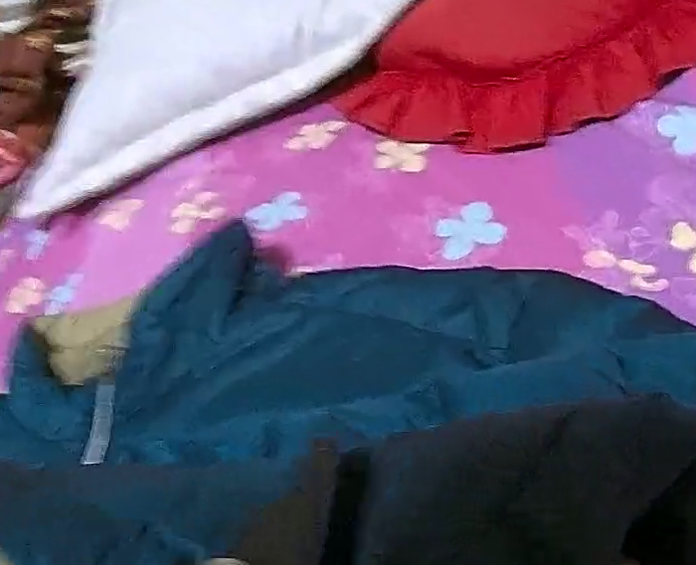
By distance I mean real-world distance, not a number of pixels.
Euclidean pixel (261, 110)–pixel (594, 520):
0.427 m.
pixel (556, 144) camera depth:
0.336 m.
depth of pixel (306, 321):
0.282 m.
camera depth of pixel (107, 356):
0.341 m.
